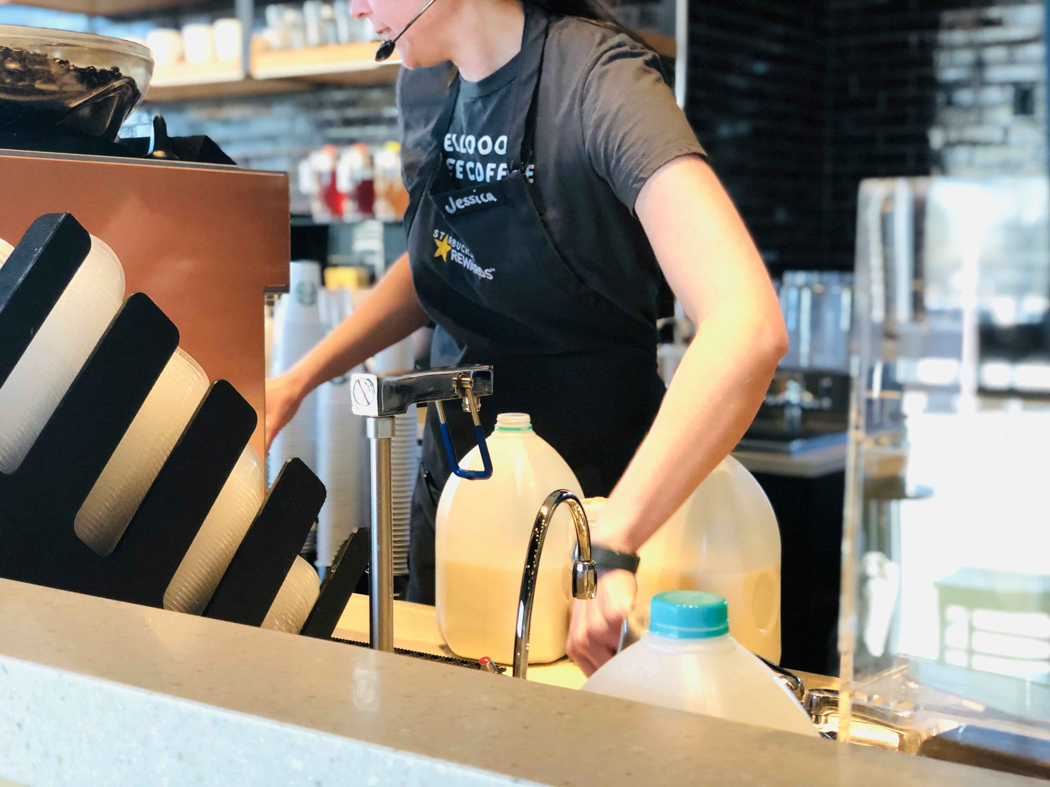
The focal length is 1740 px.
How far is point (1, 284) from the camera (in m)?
1.053
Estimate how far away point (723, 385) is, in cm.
123.0
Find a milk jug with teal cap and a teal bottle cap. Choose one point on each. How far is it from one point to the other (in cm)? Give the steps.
Milk jug with teal cap: at (698, 666), depth ≈ 89.3 cm
Teal bottle cap: at (689, 615), depth ≈ 89.8 cm
Offset in the image plane ≈ 2.6 cm
Depth offset = 89.8 - 89.3 = 0.5 cm
Distance = √(offset in the image plane² + depth offset²) = √(2.6² + 0.5²) = 2.6 cm
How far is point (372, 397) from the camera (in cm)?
106.2
